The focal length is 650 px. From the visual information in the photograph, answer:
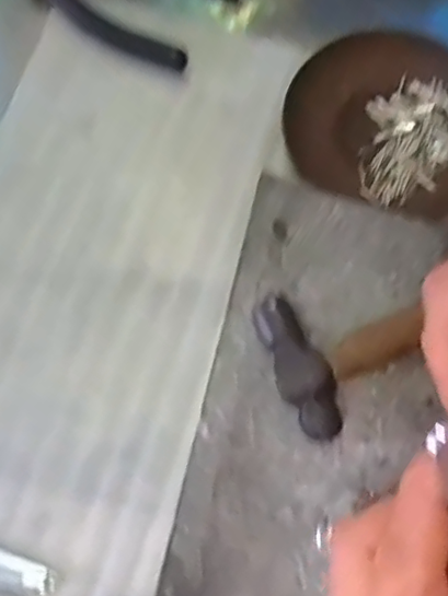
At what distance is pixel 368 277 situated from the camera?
0.300m

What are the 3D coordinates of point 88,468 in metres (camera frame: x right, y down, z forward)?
(-0.070, 0.089, 0.338)

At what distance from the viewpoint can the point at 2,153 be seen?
384 mm

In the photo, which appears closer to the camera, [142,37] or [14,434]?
[14,434]

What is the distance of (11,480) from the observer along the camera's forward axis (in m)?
0.335

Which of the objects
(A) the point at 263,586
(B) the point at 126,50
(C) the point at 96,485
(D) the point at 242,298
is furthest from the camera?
(B) the point at 126,50

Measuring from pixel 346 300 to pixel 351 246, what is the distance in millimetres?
27

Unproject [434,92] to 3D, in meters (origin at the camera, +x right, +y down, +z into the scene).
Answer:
(0.122, -0.119, 0.381)

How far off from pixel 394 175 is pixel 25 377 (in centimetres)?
23.2

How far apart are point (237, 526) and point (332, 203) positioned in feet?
0.511

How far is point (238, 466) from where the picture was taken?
0.918 ft

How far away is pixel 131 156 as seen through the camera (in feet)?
1.276

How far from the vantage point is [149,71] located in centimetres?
40.3

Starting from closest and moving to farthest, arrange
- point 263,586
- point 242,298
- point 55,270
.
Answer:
point 263,586 < point 242,298 < point 55,270

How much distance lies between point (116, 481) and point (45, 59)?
248 millimetres

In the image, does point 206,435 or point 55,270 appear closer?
point 206,435

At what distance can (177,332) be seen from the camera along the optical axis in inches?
14.03

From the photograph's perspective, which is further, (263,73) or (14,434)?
(263,73)

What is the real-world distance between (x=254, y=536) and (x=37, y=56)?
0.990ft

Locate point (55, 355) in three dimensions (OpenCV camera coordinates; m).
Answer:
(-0.091, 0.032, 0.356)

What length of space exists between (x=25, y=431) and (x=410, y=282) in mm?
210

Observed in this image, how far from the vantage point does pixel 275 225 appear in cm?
30.9

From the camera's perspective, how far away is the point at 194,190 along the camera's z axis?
1.245 ft
